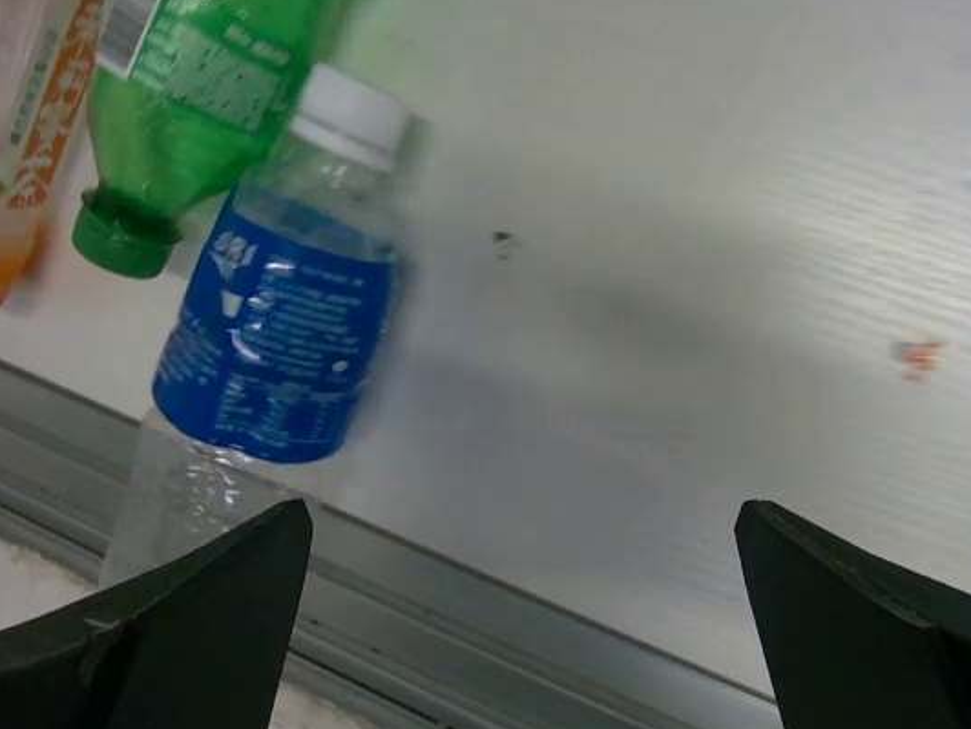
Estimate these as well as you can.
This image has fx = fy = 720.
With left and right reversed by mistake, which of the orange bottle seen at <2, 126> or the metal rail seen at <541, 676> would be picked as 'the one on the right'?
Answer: The orange bottle
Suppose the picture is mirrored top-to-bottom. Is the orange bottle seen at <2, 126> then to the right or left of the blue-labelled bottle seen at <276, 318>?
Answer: Left
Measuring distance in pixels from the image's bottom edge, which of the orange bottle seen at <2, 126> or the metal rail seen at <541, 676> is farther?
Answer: The orange bottle
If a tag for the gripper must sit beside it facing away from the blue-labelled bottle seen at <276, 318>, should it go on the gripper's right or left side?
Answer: Right
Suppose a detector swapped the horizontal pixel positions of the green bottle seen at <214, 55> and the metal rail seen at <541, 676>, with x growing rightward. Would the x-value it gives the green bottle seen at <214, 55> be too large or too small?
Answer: Too large
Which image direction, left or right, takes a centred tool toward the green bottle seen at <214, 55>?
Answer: Left
